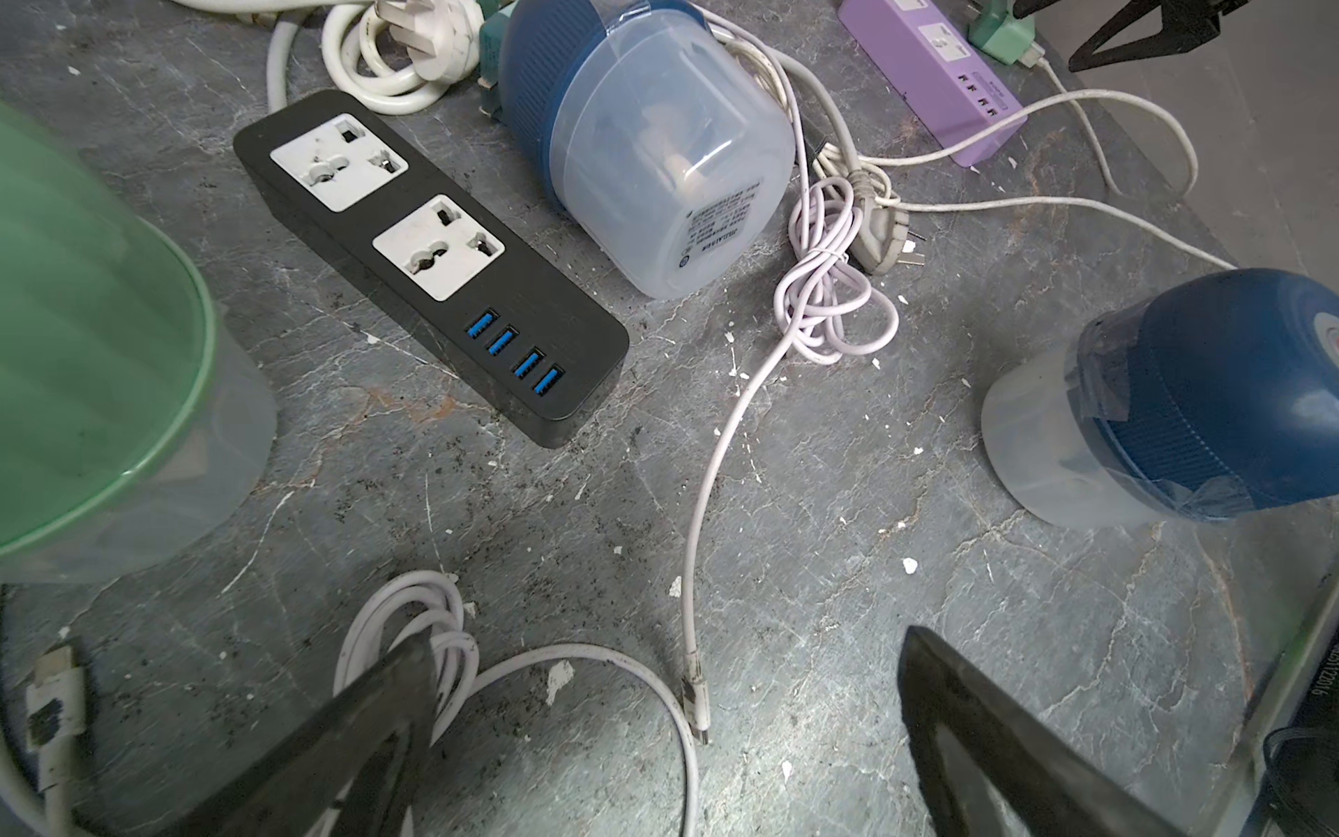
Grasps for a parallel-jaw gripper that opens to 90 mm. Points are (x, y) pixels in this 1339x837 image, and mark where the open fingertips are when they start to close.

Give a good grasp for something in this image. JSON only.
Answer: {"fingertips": [[317, 313], [509, 216]]}

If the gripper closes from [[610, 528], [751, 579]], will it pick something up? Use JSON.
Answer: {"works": true}

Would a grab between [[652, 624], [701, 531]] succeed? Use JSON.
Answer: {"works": false, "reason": "finger_hits_object"}

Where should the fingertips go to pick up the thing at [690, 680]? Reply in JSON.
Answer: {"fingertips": [[640, 575], [713, 578]]}

